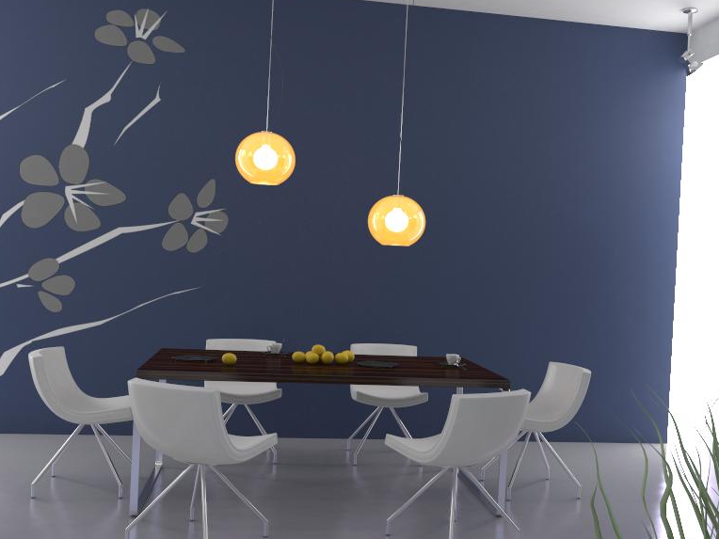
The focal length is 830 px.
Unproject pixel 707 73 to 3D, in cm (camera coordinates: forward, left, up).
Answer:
(710, -301, 170)

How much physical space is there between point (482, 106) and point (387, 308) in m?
1.82

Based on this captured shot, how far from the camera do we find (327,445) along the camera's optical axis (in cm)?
641

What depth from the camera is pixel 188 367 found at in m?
4.65

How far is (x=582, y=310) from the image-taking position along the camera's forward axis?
6.90 m

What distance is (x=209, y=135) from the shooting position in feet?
21.4

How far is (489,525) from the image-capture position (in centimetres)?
454

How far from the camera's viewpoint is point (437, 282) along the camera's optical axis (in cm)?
675

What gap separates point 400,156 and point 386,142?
0.52 ft

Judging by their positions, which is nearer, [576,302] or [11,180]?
[11,180]

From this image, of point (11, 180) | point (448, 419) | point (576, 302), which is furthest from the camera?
point (576, 302)

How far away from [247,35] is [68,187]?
1798 millimetres

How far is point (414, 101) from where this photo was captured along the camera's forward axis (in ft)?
22.0

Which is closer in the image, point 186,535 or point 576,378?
point 186,535

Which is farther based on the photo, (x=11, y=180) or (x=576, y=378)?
(x=11, y=180)

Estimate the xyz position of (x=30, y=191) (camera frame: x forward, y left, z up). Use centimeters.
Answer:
(639, 246, 58)

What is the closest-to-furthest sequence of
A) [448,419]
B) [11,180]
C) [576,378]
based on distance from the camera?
[448,419]
[576,378]
[11,180]

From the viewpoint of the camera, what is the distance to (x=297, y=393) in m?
6.63

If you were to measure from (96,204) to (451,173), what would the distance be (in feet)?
9.08

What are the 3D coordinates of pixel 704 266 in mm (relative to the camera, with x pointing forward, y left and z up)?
(7102, -2992, 25)

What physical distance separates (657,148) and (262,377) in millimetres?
4219

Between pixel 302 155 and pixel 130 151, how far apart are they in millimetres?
1305

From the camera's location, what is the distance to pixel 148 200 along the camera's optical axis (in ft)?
21.3
